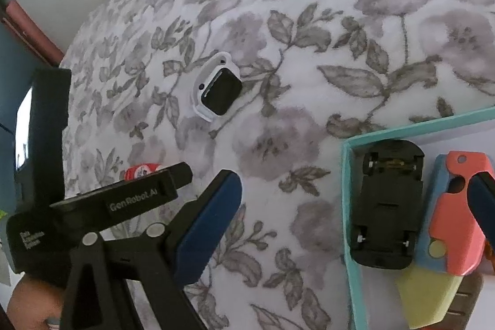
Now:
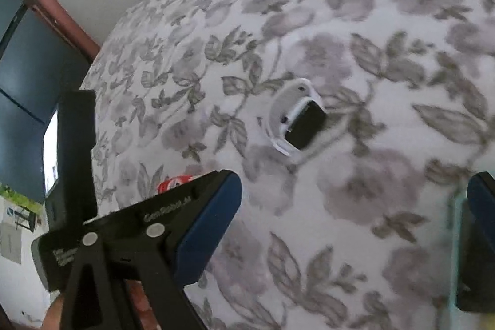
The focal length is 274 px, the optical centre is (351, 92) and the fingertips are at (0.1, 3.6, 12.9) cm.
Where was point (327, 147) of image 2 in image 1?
[241, 111]
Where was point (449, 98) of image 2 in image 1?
[353, 57]
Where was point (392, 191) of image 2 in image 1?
[295, 146]
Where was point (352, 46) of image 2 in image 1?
[269, 21]
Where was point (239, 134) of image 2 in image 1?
[173, 109]
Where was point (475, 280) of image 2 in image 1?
[367, 228]
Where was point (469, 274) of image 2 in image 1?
[363, 223]
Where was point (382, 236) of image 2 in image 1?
[289, 191]
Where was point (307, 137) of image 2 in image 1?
[227, 105]
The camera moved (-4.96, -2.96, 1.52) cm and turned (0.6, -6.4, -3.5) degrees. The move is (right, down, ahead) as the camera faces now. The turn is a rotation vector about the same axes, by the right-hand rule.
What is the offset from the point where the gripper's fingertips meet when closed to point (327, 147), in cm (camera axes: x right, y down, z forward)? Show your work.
Same point in image 1: (241, 111)
Lens distortion: too large to triangulate
Depth ~ 21.1 cm
Right of the camera = (x - centre x) * depth / focal length = (327 - 351) * 21.1 / 274 = -1.8 cm
Down from the camera = (y - centre y) * depth / focal length = (147 - 92) * 21.1 / 274 = 4.2 cm
From the fingertips = (right, down, depth) - fingertips = (-1.8, 4.2, 21.1) - (0.1, 3.6, 12.9) = (-1.9, 0.6, 8.2) cm
Between the fingers? no
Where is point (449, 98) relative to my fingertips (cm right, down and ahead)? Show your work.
Same point in image 1: (353, 57)
Lens distortion: too large to triangulate
Depth ~ 20.3 cm
Right of the camera ~ 7.6 cm
Down from the camera ~ 0.5 cm
From the fingertips = (right, down, depth) - fingertips = (7.6, 0.5, 20.3) - (0.1, 3.6, 12.9) = (7.5, -3.1, 7.4) cm
Between the fingers? no
